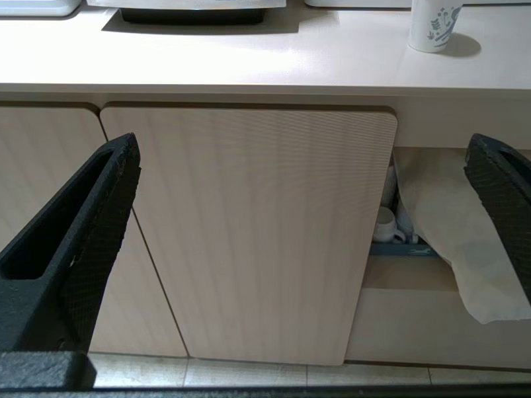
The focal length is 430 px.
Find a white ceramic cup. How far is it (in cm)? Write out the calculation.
Location: (387, 233)
Edge pixels: (389, 209), (389, 242)
Apparent size = 242 - 209 = 33 px
True size ≈ 6.9 cm
Distance = focal length · true size / apparent size = 430 · 6.9 / 33 = 89.9 cm
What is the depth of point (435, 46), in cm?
59.5
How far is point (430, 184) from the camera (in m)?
0.86
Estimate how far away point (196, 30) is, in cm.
67.1
